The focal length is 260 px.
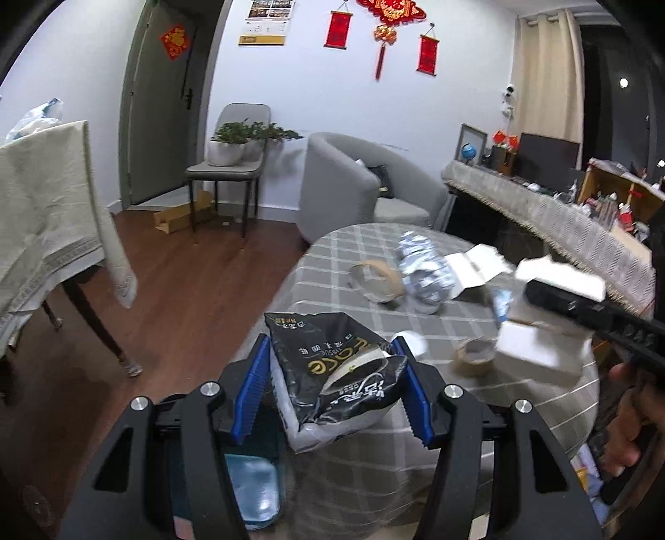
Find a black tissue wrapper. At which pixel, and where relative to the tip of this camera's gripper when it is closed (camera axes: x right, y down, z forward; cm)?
[343,370], offset (0.5, 0.3, -3.4)

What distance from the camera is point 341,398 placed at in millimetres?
84

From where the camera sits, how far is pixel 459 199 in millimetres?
1470

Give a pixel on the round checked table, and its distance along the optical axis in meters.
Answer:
(333,258), 0.335 meters

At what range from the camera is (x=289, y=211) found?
5.729ft

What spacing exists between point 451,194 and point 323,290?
1609 mm

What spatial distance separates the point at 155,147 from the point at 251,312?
2031 mm

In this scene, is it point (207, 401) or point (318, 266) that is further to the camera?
point (318, 266)

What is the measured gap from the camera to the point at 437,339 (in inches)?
9.08

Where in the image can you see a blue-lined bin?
(249, 478)

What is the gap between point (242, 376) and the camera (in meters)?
0.08

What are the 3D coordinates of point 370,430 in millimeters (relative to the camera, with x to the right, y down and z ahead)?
(28, 109, 154)

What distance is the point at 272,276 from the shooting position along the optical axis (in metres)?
1.19

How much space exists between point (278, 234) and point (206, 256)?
50.6 cm

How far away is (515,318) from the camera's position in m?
0.14

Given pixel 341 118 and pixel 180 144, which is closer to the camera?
pixel 341 118

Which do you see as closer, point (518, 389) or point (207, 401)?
point (207, 401)

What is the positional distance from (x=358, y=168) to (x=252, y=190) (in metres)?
0.96

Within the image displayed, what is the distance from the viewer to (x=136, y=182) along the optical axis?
168.6 cm

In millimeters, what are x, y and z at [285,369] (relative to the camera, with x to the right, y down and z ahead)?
(-18, 39, 99)

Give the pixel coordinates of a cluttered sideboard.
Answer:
[561,220]
